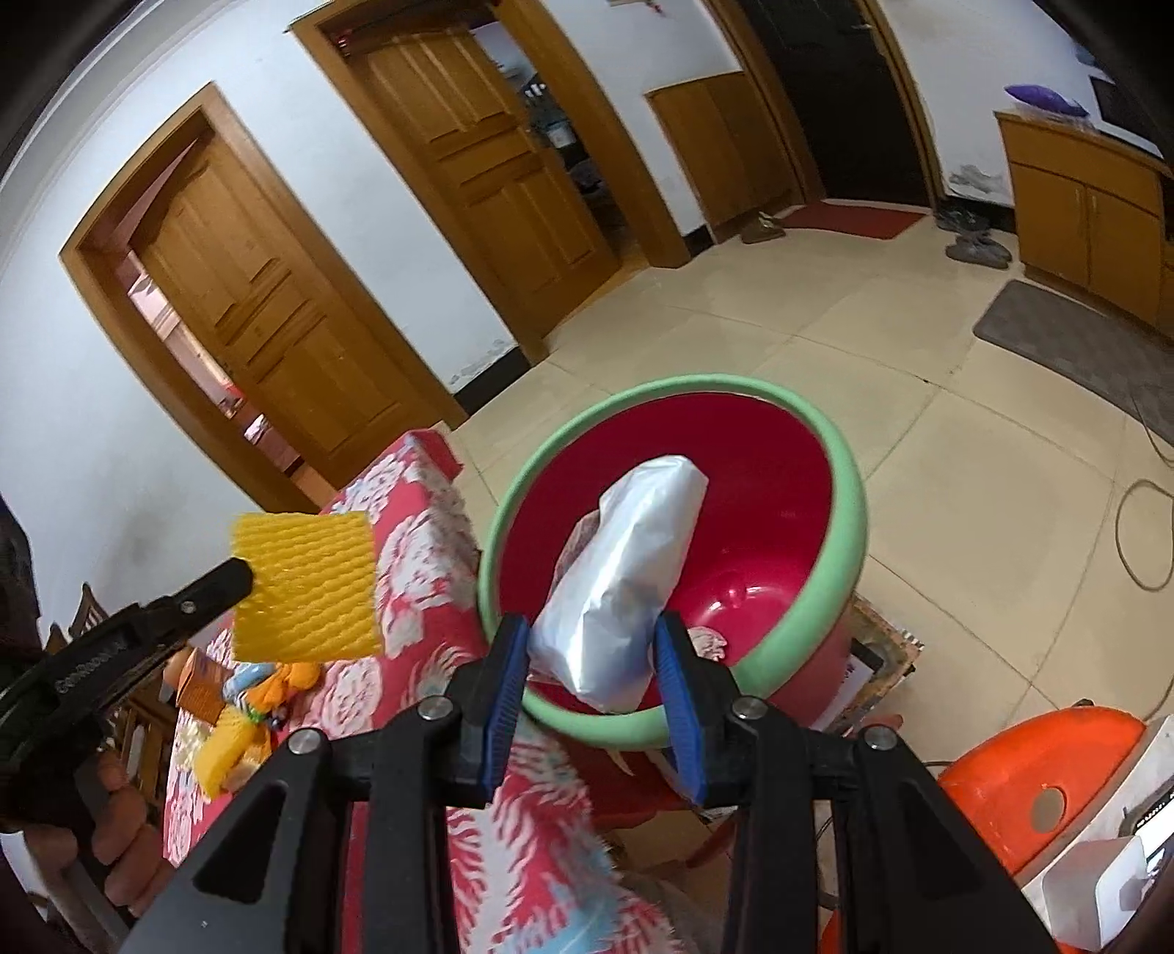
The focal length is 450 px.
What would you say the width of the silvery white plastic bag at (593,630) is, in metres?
Something like 0.027 metres.
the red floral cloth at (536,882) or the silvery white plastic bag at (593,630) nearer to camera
The silvery white plastic bag is closer.
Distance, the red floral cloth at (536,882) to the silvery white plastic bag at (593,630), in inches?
I get 4.5 inches.
